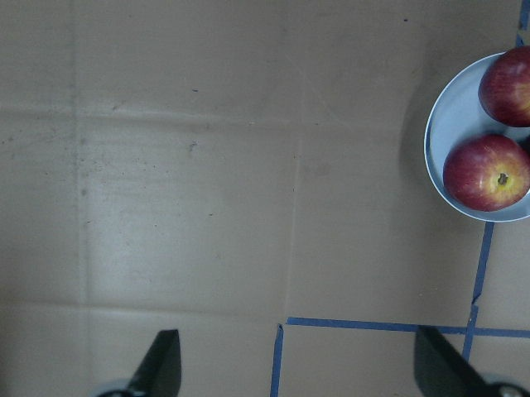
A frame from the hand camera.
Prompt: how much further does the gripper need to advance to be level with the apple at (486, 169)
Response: 0.22 meters.

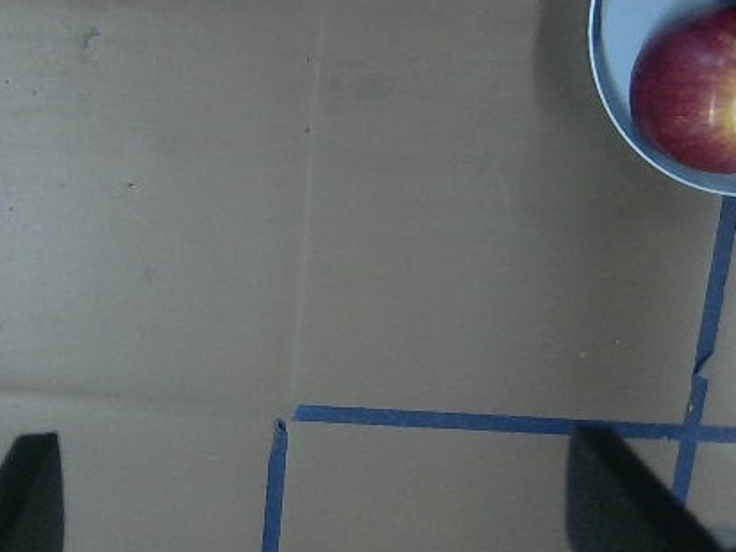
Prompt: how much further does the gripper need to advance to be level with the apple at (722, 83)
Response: 0.22 meters.

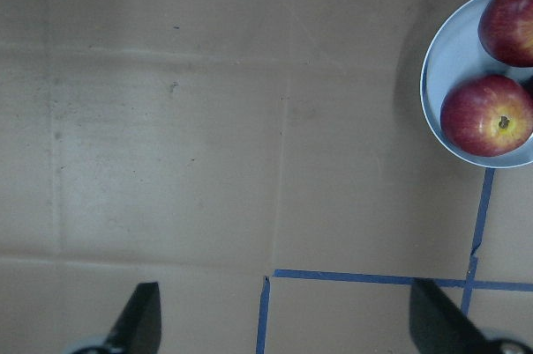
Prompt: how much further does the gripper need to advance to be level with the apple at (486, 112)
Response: 0.22 meters.

